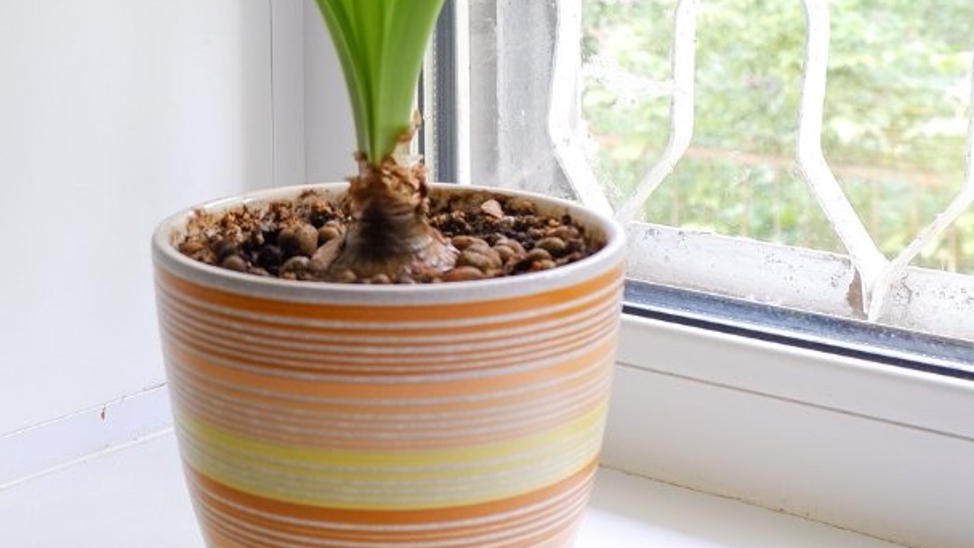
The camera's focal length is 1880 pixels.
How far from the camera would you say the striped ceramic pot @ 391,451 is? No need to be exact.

52 centimeters

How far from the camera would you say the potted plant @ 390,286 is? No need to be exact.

53 centimeters

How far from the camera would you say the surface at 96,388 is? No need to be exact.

78 centimeters

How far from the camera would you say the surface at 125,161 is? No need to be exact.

79 centimeters

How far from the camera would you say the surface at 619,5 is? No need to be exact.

82 centimeters

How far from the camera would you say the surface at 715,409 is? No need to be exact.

74 centimeters

